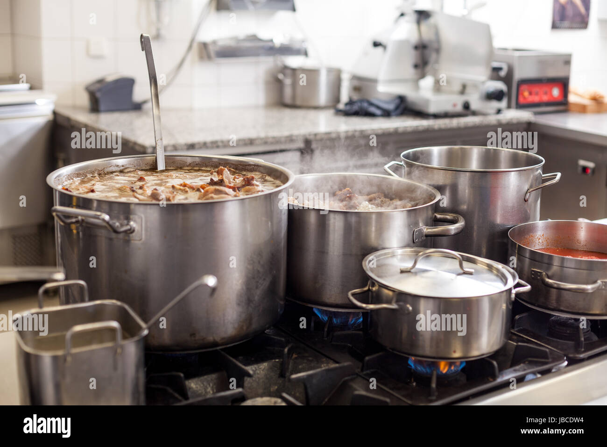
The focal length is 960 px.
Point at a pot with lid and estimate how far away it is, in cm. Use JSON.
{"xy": [439, 303], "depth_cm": 150.5}
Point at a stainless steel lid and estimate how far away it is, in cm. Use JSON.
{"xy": [436, 272], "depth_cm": 163.6}
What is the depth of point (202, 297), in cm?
155.1
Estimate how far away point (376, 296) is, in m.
1.582
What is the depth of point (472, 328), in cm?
152.9
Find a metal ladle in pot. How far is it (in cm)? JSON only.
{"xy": [155, 101], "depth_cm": 175.5}
